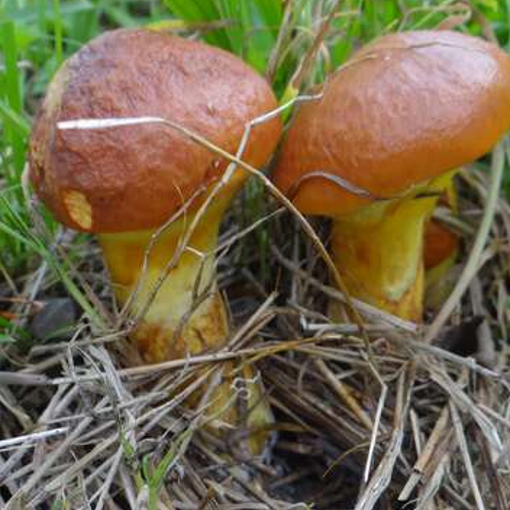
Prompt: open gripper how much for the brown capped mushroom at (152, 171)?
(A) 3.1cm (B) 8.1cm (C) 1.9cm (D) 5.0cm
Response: (D) 5.0cm

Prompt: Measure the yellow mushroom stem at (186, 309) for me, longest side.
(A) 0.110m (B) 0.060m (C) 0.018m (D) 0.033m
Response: (B) 0.060m

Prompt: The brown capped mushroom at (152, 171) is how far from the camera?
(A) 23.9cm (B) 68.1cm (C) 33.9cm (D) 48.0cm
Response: (A) 23.9cm

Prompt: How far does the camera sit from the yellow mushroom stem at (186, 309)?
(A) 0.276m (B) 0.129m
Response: (A) 0.276m

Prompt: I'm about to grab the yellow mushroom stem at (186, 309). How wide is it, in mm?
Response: 23mm.

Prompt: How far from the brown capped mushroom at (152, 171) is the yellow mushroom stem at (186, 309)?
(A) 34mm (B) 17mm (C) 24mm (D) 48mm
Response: (D) 48mm

